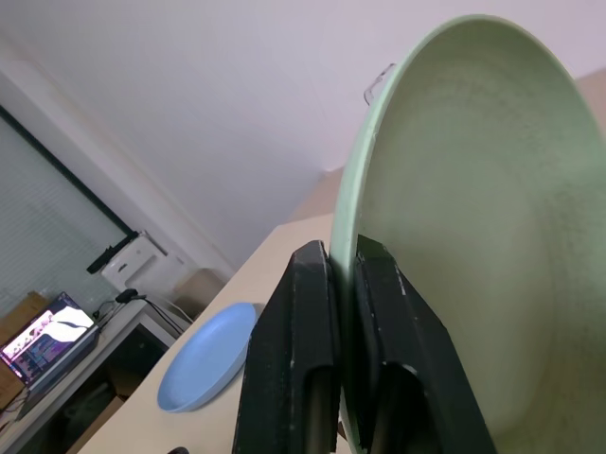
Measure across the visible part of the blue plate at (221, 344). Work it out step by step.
Actual span ~ 18.7 cm
Opposite edges: (166, 410), (253, 308)
Apparent span = sqrt((253 - 166)**2 + (410 - 308)**2) = 134 px
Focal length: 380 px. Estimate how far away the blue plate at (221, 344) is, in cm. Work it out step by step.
Depth = focal length * actual span / apparent span = 380 * 18.7 / 134 = 53.0 cm
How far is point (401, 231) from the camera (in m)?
0.125
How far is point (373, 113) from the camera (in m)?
0.086
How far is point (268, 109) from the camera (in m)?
0.904
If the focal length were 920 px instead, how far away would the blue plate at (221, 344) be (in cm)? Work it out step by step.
Depth = focal length * actual span / apparent span = 920 * 18.7 / 134 = 128.4 cm
